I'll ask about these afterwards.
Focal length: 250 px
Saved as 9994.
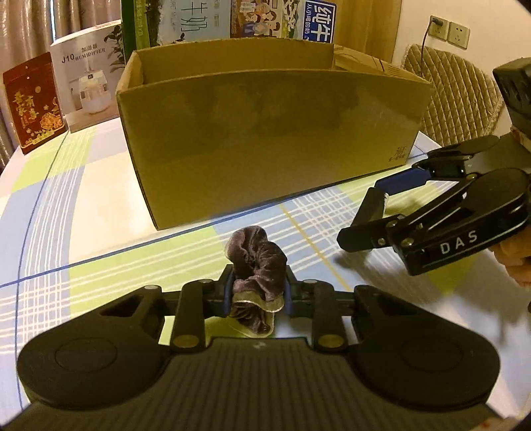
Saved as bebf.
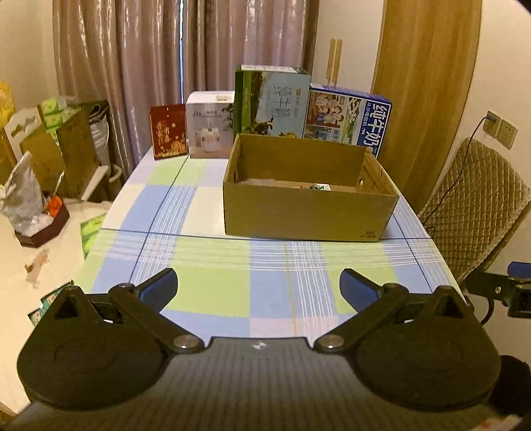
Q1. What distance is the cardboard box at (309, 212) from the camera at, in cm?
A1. 45.2 cm

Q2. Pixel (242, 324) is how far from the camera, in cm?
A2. 35.7 cm

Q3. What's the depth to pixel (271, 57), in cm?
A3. 135.1 cm

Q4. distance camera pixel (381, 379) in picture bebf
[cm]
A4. 4.2 cm

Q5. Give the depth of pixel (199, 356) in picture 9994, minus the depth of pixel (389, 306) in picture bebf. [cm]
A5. -2.0 cm

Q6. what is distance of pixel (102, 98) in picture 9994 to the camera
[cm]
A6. 34.7 cm

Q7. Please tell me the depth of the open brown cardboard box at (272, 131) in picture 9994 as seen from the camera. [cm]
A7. 18.5 cm

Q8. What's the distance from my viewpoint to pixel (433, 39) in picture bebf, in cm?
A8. 56.1 cm

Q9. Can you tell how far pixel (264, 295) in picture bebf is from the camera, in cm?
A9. 40.1 cm

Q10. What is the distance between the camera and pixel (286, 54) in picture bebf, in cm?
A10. 133.1 cm

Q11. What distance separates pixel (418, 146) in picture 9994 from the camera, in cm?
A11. 36.5 cm

